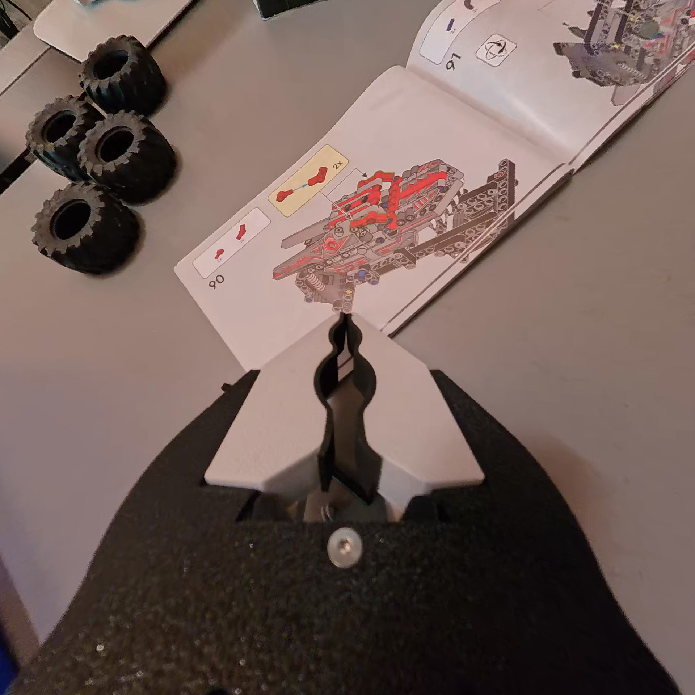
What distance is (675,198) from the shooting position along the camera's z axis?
0.140 m

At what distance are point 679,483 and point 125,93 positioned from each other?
1.270 feet

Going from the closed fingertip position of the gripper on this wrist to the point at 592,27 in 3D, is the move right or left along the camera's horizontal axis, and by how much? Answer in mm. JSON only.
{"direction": "right", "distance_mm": 133}

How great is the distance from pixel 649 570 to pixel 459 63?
0.851 ft

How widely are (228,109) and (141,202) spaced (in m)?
0.093

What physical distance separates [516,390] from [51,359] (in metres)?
0.272

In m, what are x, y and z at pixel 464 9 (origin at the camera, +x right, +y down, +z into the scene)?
(0.066, -0.191, 0.165)

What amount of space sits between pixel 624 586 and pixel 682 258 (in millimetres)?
141

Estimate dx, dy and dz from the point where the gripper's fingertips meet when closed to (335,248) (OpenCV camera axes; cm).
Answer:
(-0.7, -4.2, 1.2)

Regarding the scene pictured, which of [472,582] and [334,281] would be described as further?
[334,281]

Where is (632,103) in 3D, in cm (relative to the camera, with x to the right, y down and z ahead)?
(14.5, -12.4, 14.8)

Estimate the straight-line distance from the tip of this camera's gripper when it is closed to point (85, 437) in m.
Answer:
0.166

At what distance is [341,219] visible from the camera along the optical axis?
0.169 meters

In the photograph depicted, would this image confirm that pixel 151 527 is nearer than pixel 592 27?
Yes

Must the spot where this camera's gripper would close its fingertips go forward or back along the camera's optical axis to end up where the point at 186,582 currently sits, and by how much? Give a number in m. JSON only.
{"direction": "back", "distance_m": 0.107}

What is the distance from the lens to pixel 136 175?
190 mm

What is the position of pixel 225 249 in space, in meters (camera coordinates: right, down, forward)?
(-0.076, -0.061, 0.182)

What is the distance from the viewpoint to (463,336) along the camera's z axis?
0.143 m

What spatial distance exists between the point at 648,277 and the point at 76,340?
1.041 feet

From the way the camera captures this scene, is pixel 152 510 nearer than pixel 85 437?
Yes

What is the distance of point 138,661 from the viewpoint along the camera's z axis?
3.9 centimetres

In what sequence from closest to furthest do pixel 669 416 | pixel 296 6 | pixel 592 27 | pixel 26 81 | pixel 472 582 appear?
pixel 472 582, pixel 669 416, pixel 592 27, pixel 296 6, pixel 26 81

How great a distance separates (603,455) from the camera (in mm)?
120

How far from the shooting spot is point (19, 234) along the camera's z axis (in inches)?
8.76

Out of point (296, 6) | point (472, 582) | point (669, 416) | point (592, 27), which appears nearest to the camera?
point (472, 582)

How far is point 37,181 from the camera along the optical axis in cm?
23.4

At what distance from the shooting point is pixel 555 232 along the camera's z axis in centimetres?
14.7
